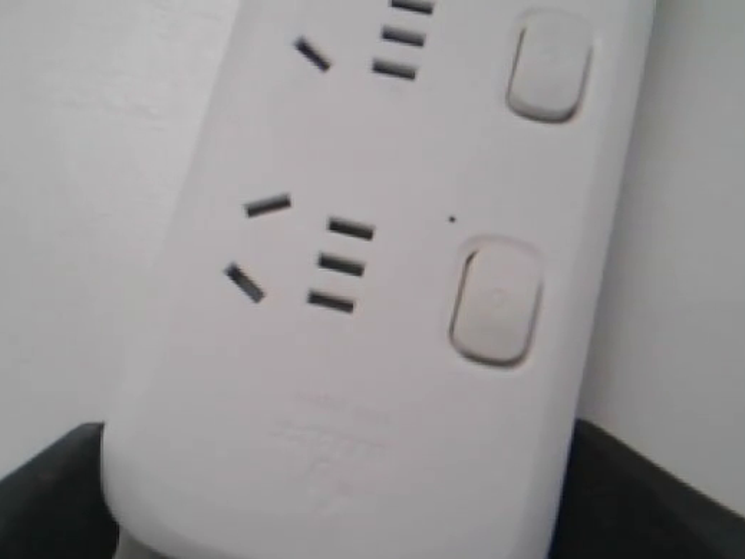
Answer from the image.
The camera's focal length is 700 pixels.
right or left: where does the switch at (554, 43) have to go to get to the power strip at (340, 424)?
left

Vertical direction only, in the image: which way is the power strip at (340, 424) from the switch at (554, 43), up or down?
down

